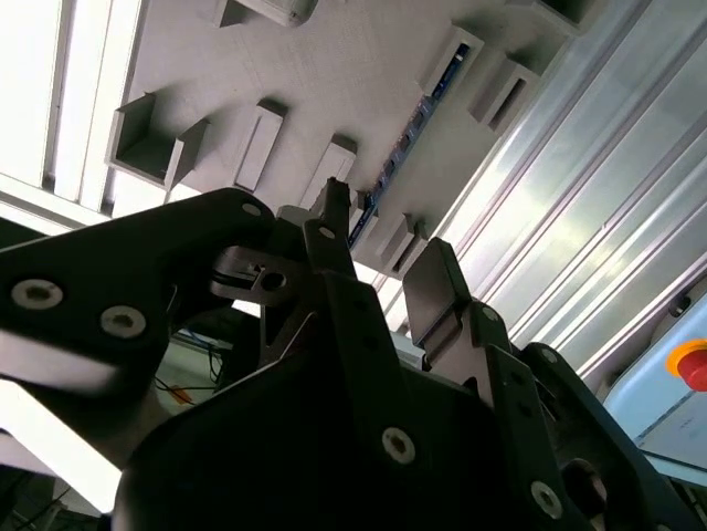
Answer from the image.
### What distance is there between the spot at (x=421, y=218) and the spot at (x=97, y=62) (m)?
0.219 meters.

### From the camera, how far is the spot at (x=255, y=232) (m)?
0.104 meters.

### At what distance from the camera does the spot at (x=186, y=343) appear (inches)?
50.2 inches.

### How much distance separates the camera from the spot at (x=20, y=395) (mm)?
62 millimeters.

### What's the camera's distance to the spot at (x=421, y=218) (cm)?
29.4 centimeters.

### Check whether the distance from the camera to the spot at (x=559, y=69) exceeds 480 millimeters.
No.

